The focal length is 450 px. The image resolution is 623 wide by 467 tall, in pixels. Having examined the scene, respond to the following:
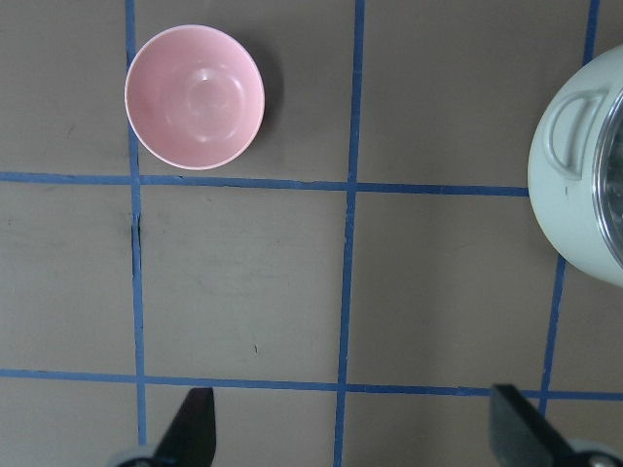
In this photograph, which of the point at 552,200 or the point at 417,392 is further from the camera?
the point at 417,392

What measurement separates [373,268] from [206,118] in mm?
247

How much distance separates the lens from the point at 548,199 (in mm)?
437

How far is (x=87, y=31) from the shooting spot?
479 mm

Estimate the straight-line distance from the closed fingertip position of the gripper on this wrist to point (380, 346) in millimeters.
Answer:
380

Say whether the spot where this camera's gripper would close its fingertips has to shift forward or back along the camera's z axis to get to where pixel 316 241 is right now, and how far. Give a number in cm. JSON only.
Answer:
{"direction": "forward", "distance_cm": 34.9}

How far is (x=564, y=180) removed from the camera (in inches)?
15.80

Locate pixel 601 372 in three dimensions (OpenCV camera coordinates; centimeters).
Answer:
(33.4, 16.4, 52.5)

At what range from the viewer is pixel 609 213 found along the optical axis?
14.63 inches

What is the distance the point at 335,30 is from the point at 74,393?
52.0 centimetres

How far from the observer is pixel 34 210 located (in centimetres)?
51.1

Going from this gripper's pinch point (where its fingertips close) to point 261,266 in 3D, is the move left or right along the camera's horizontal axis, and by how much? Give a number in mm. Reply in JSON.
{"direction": "left", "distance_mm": 74}

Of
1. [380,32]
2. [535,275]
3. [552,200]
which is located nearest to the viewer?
[552,200]

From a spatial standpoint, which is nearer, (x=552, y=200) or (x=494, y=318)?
(x=552, y=200)

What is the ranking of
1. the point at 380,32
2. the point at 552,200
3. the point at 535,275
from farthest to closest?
the point at 535,275 → the point at 380,32 → the point at 552,200

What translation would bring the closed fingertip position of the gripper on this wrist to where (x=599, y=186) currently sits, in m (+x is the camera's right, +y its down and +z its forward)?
(0.220, -0.096, 0.206)

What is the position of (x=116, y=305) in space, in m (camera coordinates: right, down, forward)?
(-0.233, 0.085, 0.526)

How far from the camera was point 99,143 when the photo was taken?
0.497m

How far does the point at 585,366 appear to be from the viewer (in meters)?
0.525

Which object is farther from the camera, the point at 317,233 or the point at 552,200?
the point at 317,233

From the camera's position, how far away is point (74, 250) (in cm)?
51.7

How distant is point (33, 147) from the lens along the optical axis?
19.66 inches

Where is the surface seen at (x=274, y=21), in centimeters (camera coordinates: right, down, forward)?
(-4.3, -22.2, 47.3)

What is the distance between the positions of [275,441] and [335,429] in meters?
0.074

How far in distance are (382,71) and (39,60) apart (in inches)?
14.55

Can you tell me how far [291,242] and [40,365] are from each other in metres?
0.340

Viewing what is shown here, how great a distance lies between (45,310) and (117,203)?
0.520ft
